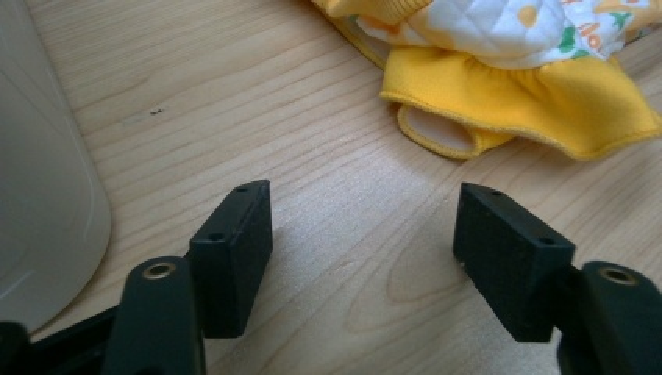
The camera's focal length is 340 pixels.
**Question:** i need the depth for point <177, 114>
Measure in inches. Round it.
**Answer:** 5in

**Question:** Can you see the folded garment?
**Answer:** yep

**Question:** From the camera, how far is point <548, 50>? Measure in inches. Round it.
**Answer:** 4in

